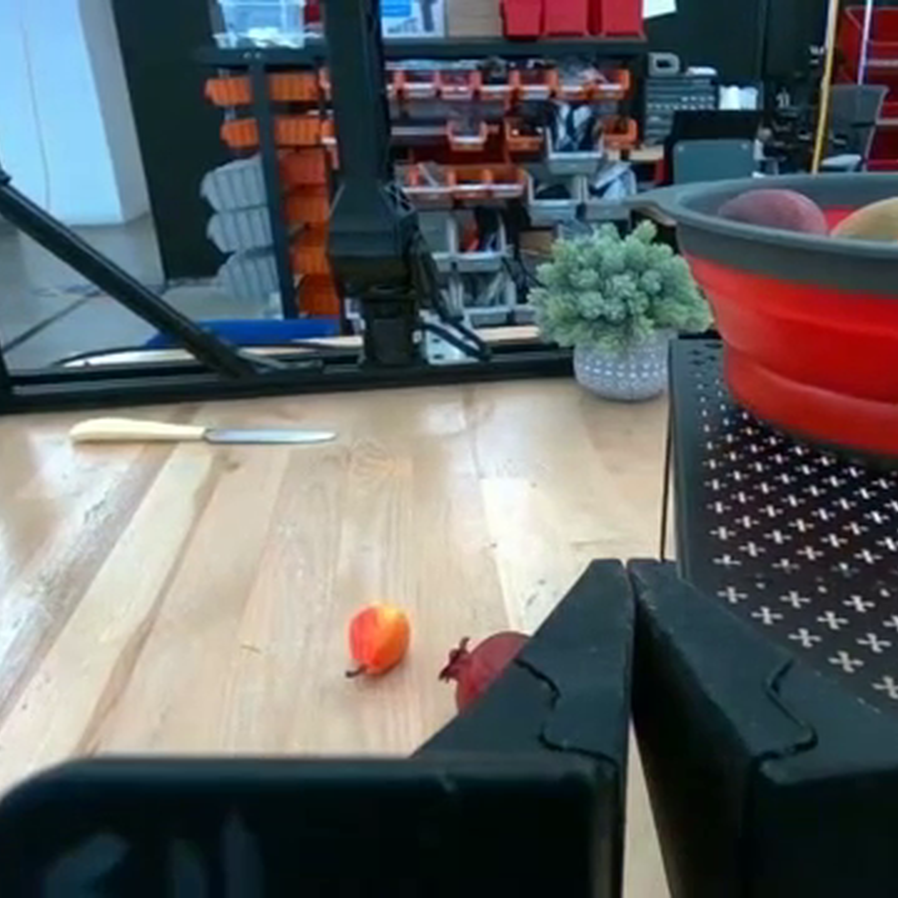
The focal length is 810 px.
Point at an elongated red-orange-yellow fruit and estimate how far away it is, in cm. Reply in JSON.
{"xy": [380, 624], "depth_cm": 39.0}
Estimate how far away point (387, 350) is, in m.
0.758
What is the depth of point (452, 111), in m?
2.214
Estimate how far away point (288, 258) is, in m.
2.639
